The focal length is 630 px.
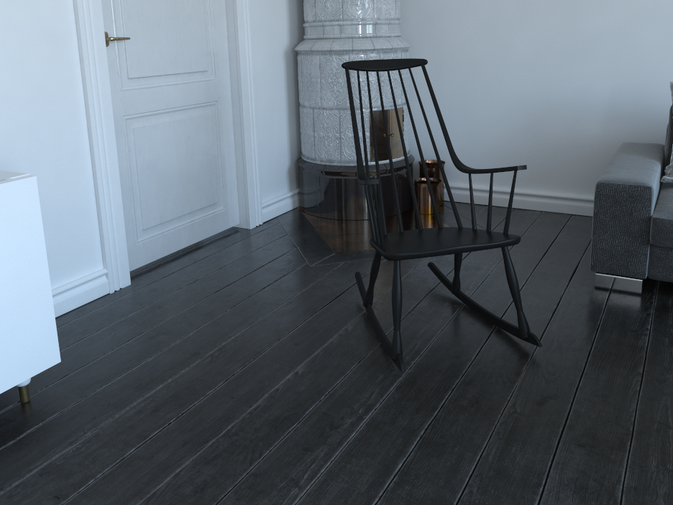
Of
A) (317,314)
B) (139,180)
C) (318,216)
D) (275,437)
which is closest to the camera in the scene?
(275,437)

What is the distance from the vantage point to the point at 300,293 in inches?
112

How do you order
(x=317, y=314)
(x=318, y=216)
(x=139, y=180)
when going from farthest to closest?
(x=318, y=216) → (x=139, y=180) → (x=317, y=314)

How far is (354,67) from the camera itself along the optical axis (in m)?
2.62

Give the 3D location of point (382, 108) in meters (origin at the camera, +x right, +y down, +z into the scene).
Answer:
(0.20, -0.61, 2.65)

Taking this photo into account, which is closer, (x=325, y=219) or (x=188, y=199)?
(x=188, y=199)

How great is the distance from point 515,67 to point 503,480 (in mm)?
2742

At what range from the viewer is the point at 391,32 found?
12.0ft

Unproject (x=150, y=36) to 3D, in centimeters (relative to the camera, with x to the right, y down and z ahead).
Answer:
(-90, -104, 295)

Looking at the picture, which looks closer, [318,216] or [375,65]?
[375,65]

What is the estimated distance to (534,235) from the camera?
3.50 m

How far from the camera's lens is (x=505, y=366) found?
2.22 meters

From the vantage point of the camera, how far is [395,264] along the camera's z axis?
2.19 meters

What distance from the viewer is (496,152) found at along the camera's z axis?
3.98 m

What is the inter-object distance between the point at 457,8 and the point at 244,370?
269 cm

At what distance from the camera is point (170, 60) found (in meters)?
3.09

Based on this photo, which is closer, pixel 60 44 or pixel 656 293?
pixel 60 44

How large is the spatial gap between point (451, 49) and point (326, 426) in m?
2.77

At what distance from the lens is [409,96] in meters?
4.14

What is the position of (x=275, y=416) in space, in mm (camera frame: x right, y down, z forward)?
(-185, 489, 1987)

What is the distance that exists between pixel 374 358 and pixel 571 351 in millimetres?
696

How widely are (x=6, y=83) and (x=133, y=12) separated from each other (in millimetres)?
763

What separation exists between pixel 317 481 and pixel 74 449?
27.8 inches
